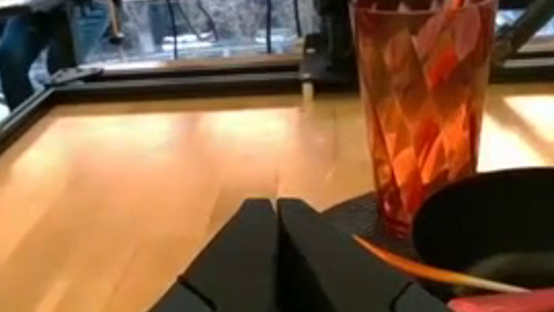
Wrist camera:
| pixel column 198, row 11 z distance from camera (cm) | 292.0 |
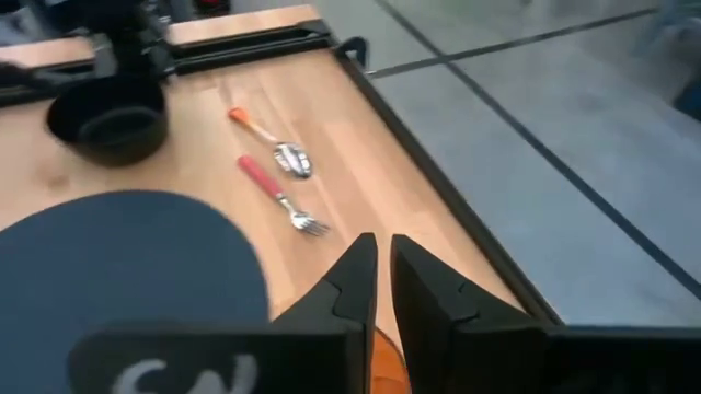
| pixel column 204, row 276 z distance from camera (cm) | 43.1 |
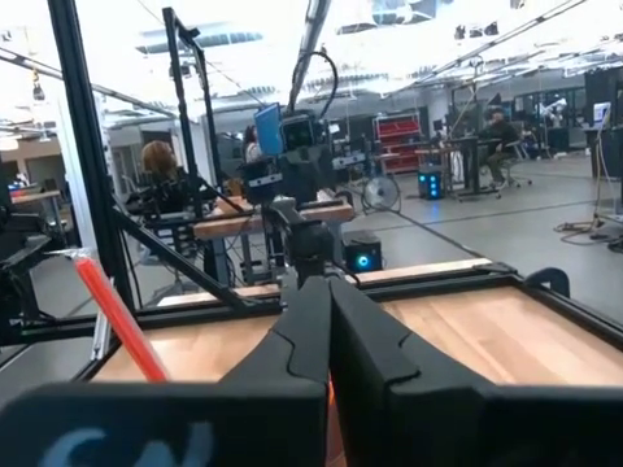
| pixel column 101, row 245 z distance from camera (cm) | 77.3 |
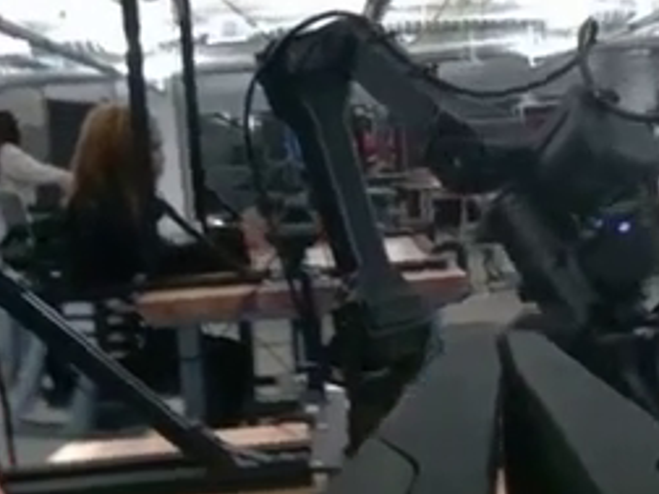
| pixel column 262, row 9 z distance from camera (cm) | 523.0 |
